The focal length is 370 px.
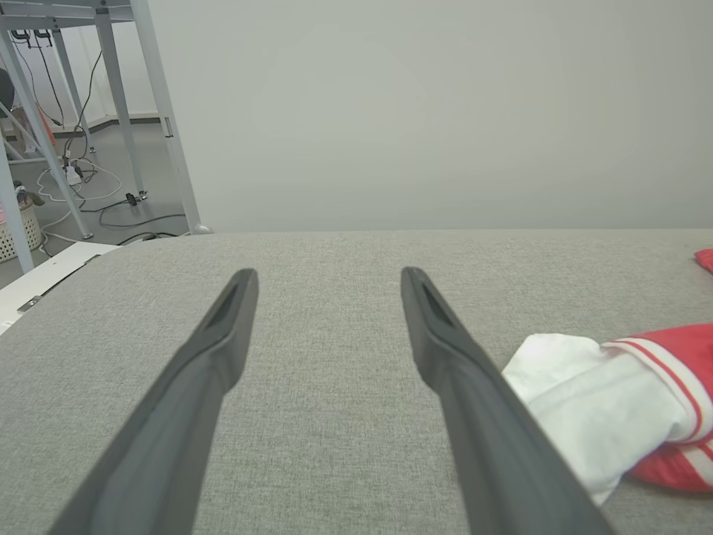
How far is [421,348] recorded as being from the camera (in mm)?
87

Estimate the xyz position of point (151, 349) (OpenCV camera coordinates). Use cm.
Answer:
(-15.8, 6.4, 26.4)

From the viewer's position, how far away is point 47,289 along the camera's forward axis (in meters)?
0.627

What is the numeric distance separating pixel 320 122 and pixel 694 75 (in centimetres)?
53.3

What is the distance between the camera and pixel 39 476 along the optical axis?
184 mm

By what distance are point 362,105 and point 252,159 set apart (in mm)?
207

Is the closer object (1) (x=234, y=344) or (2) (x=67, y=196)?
(1) (x=234, y=344)

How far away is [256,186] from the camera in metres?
0.643

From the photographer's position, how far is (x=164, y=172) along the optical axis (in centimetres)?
172.8

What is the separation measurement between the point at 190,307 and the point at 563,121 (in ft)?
1.909

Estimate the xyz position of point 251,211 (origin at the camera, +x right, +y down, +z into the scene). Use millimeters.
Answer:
(-201, -108, 673)

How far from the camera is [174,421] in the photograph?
0.193ft

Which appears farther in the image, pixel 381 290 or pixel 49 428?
pixel 381 290

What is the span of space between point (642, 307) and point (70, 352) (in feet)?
1.497

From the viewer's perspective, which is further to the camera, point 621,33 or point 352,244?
point 621,33

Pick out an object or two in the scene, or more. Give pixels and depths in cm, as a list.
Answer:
- garment (656, 402): 18.8 cm

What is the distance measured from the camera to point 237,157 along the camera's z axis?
613 mm

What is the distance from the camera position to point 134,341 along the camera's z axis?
0.892 feet
